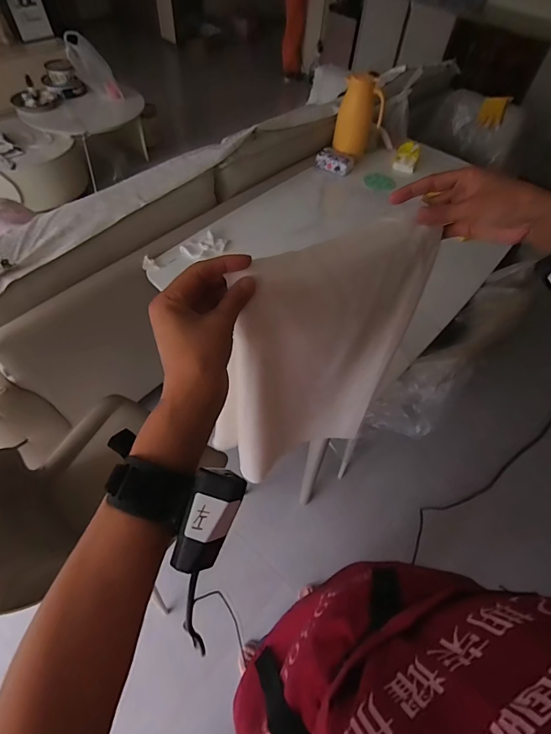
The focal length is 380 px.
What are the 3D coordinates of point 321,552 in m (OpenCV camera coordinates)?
(0.186, 0.752, 1.538)

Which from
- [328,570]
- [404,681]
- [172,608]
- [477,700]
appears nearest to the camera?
[477,700]

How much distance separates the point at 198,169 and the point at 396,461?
1321mm

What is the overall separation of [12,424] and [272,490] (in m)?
0.94

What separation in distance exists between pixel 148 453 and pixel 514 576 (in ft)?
5.32

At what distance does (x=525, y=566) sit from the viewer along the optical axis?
4.514 feet

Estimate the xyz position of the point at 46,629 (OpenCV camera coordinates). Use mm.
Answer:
(-135, 155, 223)

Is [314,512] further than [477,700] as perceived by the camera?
Yes

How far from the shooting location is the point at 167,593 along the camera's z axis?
1.32m

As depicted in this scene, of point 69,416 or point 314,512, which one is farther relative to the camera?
point 314,512

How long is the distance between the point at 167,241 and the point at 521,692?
146.7 centimetres

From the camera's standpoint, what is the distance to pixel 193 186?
1.30m

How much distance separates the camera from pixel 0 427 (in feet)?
3.63

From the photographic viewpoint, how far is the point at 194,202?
4.442 feet

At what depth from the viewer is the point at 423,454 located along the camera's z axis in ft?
4.90

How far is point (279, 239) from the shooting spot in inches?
53.44

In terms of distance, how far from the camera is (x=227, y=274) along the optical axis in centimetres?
36.0

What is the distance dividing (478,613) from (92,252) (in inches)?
51.93

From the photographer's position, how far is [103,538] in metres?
0.25

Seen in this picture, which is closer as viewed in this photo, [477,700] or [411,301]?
[477,700]

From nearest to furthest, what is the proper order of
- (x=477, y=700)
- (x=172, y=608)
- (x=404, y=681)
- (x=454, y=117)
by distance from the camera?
(x=477, y=700)
(x=404, y=681)
(x=172, y=608)
(x=454, y=117)

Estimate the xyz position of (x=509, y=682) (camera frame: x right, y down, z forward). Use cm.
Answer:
(13.8, 18.7, 22.5)

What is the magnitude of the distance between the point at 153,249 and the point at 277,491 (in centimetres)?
105.4
